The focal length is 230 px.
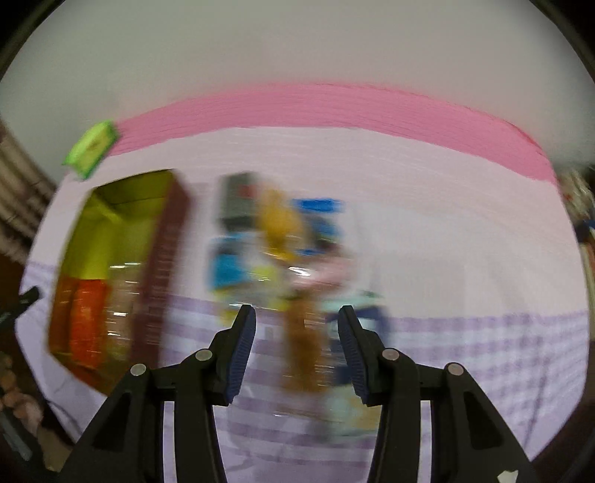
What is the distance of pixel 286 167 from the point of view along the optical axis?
0.781 ft

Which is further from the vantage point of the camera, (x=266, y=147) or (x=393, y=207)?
(x=266, y=147)

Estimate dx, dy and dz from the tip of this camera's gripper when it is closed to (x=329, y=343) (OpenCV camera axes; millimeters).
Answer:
(25, 34, 31)

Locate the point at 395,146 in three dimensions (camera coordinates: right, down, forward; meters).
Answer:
(0.120, -0.124, 0.236)

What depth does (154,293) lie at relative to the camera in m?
0.176

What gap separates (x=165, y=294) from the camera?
0.188 meters

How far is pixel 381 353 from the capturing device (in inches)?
2.96

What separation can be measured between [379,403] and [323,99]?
36.4 centimetres

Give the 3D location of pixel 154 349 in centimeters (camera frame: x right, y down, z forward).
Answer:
(-13.0, 9.1, 16.6)

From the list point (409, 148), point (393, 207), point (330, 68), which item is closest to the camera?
point (393, 207)

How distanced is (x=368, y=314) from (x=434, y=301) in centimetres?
6.5

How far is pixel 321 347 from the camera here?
15.9 centimetres

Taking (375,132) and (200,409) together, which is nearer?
(200,409)

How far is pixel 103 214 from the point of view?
9.01 inches

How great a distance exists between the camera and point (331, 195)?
21.6 cm

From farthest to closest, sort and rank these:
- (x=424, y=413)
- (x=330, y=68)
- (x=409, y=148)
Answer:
1. (x=330, y=68)
2. (x=409, y=148)
3. (x=424, y=413)

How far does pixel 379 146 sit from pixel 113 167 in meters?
0.462

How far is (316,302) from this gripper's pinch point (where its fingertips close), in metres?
0.046

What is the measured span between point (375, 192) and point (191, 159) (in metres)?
0.237

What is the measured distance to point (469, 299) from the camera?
0.547ft

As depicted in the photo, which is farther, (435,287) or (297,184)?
(297,184)

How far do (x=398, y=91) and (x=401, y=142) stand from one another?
144 millimetres

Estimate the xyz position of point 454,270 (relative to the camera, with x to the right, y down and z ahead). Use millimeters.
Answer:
(147, 19, 174)

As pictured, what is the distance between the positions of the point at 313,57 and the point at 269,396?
439 millimetres

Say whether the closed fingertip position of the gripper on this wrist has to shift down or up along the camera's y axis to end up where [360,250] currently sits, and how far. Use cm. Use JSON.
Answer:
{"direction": "up", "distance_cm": 3.6}

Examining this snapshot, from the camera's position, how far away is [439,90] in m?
0.252

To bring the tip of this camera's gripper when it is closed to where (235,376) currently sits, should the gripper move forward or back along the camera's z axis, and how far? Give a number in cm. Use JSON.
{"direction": "back", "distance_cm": 5.5}
